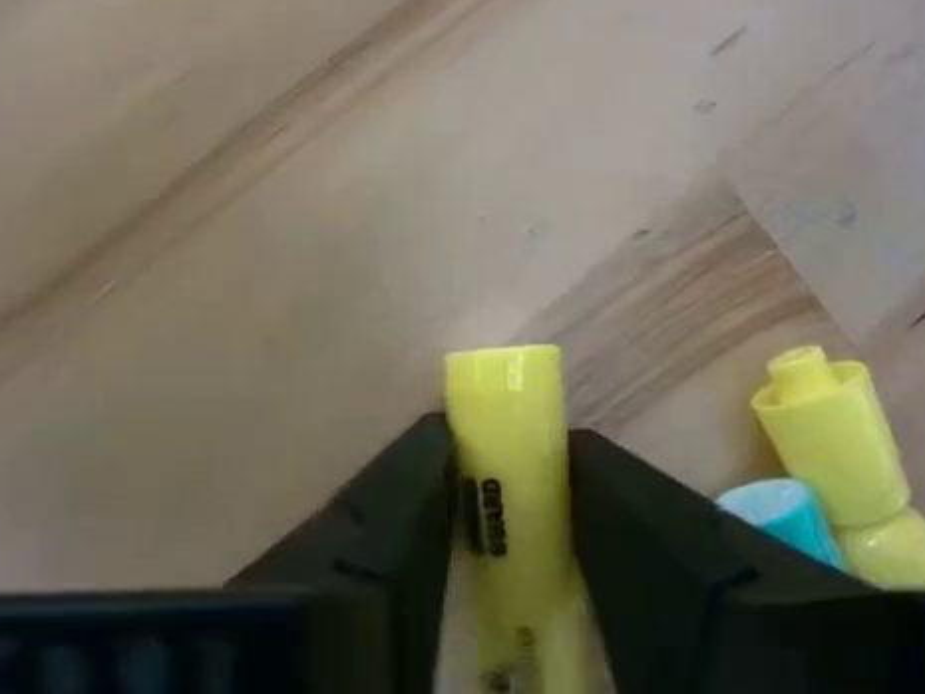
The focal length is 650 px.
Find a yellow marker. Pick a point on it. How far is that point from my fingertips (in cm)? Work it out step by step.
Where the fingertips would meet: pixel (511, 454), depth ≈ 11.0 cm
Yellow marker: pixel (506, 478), depth ≈ 8.8 cm
Ahead = object depth - fingertip depth = 8.8 - 11.0 = -2.2 cm
Right of the fingertips ≈ -0.3 cm
Down from the fingertips ≈ -0.1 cm
Distance = √(ahead² + right² + down²) = √((-2.2)² + (-0.3)² + (-0.1)²) = 2.2 cm
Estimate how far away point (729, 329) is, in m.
0.102
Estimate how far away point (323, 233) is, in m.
0.094
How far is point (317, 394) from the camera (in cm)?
9.3
